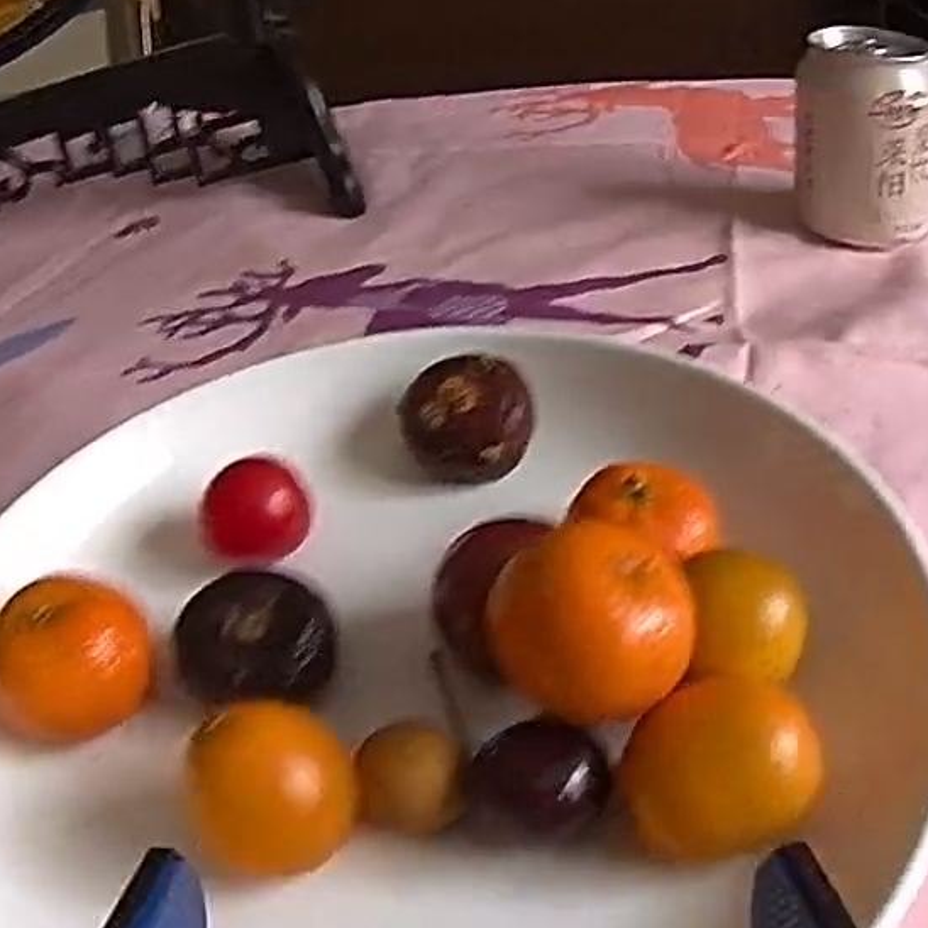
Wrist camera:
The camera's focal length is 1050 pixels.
> In a list sorted by increasing x-coordinate, would an object exactly at the image centre come before or after the red cherry tomato at column 259, row 507?
After
> Asked to hand over the left-hand one of the two as seen in the picture, which would you give, the red cherry tomato at column 259, row 507 or the tangerine at column 588, row 605?
The red cherry tomato
